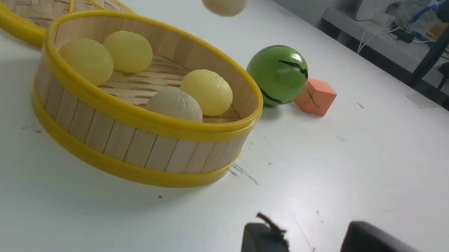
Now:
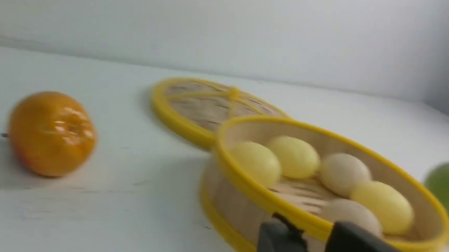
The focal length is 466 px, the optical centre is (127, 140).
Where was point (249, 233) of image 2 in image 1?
[80, 132]
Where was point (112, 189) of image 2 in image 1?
out of view
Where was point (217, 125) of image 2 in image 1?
[52, 22]
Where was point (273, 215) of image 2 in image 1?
[102, 112]
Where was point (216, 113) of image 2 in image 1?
[54, 10]
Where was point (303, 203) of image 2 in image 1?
[135, 96]
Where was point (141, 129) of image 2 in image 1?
out of view
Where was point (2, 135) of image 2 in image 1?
out of view
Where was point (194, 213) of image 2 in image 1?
[26, 118]
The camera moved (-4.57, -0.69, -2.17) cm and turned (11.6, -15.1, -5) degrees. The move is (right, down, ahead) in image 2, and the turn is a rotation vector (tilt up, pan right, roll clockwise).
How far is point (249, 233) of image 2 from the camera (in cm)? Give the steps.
In image 1: (80, 132)
Lens distortion: small
Without the rotation = (80, 132) rotated by (-11.6, 15.1, 5) degrees = (201, 229)
Disparity in x = 201 − 249 = -48 px
Pixels from centre = 201 − 127 = 74 px
Depth = (focal length × move right − pixels from centre × move ahead) / disparity = (466 × (-4.57) − 74 × (-2.17)) / (-48) = (-2129.62 − (-160.58)) / (-48) = -1969.04 / (-48) = 41.0 cm
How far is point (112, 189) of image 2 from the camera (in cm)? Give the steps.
In image 1: out of view, so can't triangulate
Depth ≈ 46.0 cm
